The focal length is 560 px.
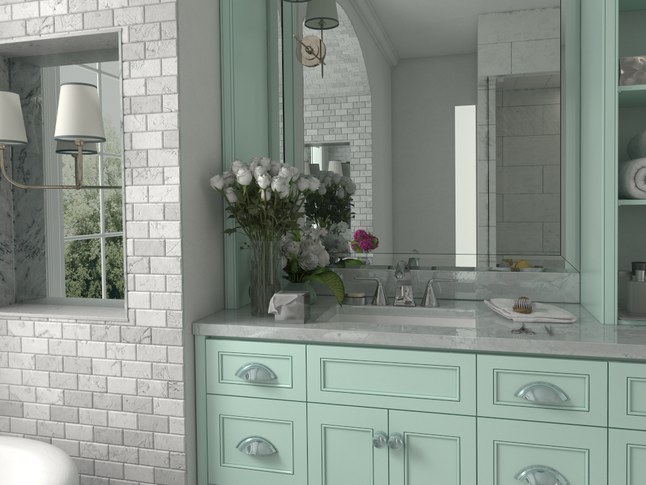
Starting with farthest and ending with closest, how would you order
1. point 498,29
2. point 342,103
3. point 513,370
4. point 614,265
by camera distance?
point 342,103, point 498,29, point 614,265, point 513,370

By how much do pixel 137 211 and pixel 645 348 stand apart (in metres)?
1.80

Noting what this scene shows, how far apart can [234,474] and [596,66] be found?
6.77ft

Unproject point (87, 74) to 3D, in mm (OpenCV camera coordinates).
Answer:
(-997, -609, 2364)

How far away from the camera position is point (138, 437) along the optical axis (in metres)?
2.15

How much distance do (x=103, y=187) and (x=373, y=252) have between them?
125 centimetres

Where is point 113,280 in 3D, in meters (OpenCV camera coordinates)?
(-0.88, 0.26, 2.36)

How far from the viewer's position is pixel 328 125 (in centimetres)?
273

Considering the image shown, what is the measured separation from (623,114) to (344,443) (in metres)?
1.79

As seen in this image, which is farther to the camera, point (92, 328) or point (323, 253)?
point (323, 253)

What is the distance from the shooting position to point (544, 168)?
2480 millimetres

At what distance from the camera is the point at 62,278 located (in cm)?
243

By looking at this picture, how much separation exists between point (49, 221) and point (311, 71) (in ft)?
4.55

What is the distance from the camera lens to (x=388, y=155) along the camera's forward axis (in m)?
2.66

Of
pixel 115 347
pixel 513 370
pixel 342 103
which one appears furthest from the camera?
pixel 342 103

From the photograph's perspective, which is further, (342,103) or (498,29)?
(342,103)

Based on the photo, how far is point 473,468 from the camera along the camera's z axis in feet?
6.22

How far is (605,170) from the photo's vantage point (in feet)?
6.63

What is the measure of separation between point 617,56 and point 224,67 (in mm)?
1527

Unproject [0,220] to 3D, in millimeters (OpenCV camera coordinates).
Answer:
(-1394, 5, 2415)

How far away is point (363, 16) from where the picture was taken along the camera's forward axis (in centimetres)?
267

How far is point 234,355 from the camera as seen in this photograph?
212cm
